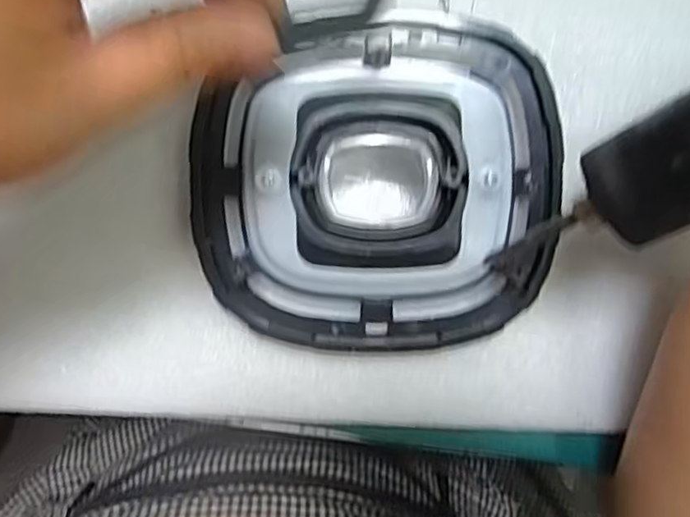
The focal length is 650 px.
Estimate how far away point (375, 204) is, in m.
0.238
